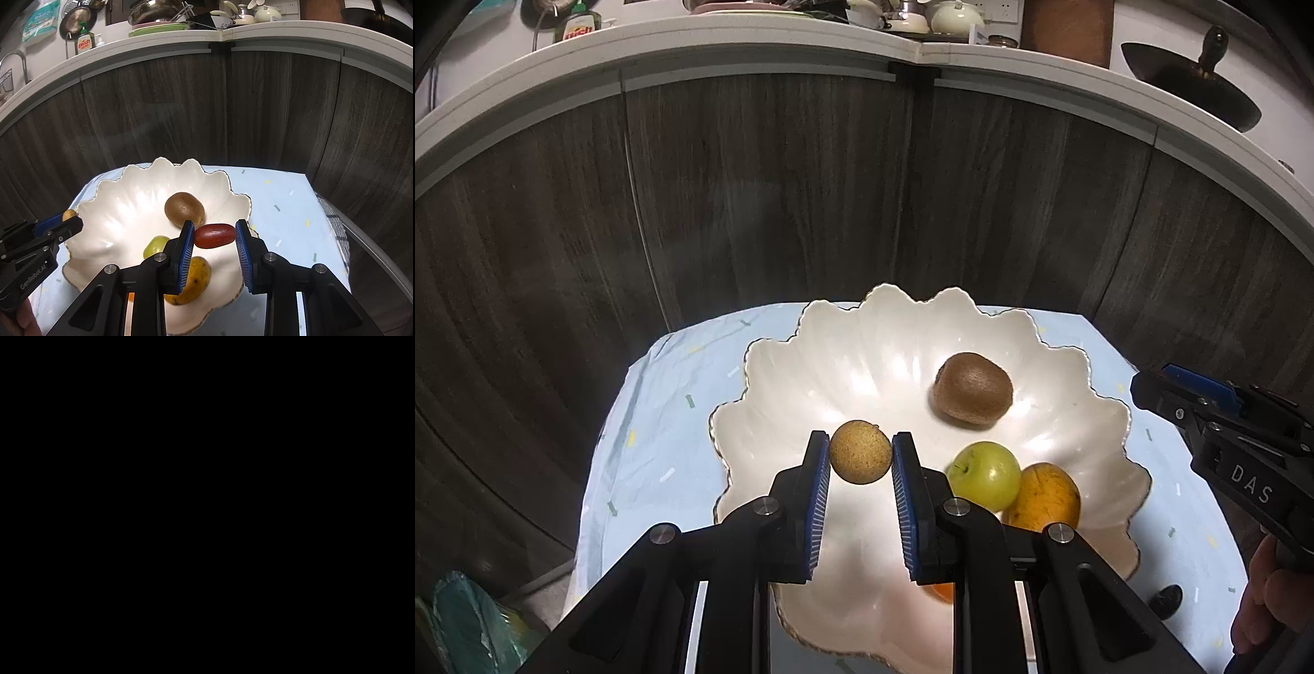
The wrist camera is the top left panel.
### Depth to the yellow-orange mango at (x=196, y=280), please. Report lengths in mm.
158 mm

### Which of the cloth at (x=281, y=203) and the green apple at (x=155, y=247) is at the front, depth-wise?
the green apple

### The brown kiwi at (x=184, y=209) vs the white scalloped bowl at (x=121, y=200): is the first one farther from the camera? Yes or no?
no

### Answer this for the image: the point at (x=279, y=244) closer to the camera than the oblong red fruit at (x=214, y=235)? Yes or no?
no

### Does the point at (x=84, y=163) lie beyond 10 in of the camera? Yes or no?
yes

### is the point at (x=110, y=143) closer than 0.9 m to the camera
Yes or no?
yes

